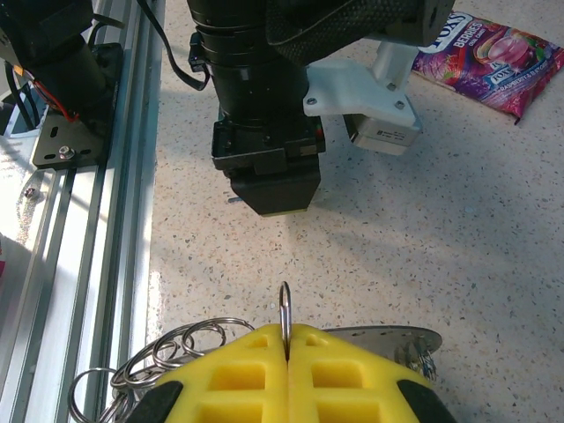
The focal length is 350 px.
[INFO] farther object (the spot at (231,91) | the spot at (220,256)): spot at (220,256)
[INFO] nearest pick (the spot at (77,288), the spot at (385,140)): spot at (385,140)
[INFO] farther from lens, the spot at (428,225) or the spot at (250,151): spot at (428,225)
